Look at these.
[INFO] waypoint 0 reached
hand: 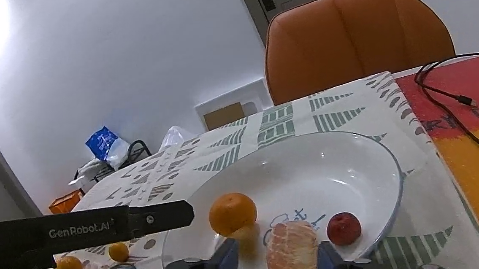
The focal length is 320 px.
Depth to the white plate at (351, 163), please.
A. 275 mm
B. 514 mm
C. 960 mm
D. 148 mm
A.
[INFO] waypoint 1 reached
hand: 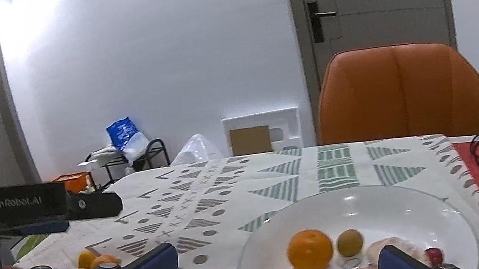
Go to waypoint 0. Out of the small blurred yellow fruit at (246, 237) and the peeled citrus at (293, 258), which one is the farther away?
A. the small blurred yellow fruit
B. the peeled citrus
A.
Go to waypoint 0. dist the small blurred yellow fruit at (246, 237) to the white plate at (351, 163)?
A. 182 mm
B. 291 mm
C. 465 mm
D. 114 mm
D.
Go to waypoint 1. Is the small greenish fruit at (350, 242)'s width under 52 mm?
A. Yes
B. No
A.
